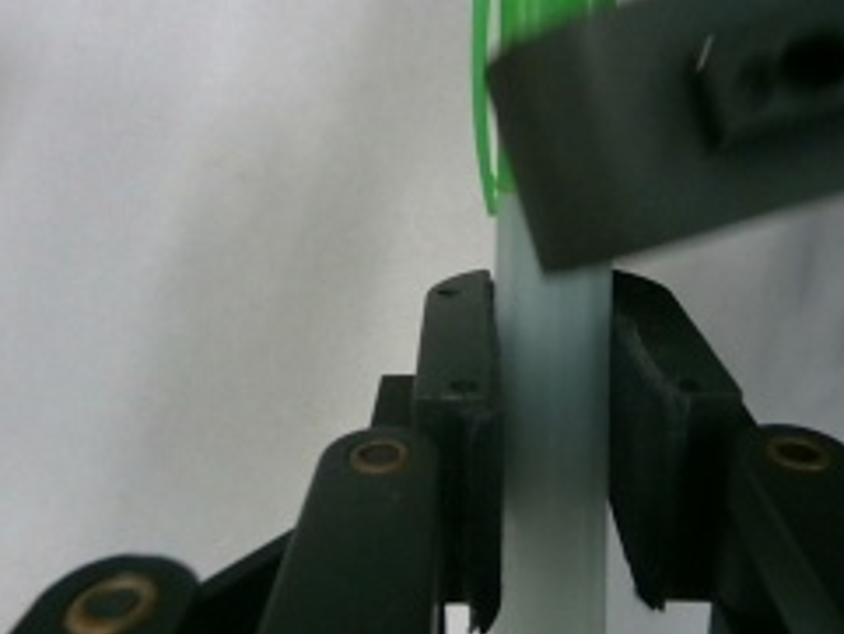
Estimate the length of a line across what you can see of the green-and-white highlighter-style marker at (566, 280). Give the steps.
Physical size ≈ 1.3 cm
Opposite edges: (498, 279), (607, 281)
Size in pixels = √((607 - 498)² + (281 - 279)²) = 109 px
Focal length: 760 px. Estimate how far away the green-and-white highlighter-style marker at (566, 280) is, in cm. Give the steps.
Distance from the camera = focal length × physical size / size in pixels = 760 × 1.3 / 109 = 9.1 cm
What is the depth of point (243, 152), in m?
0.194
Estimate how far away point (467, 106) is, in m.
0.198
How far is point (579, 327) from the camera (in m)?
0.088
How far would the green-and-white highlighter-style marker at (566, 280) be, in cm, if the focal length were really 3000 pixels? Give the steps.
Distance from the camera = focal length × physical size / size in pixels = 3000 × 1.3 / 109 = 35.8 cm
